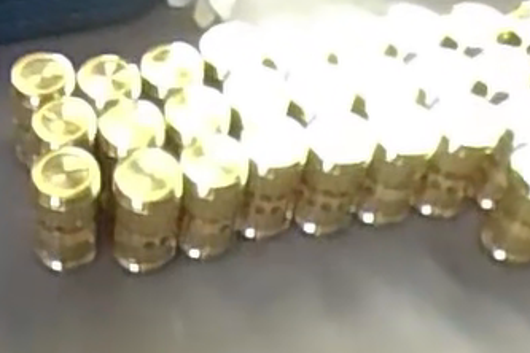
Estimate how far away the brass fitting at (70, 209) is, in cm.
50.0
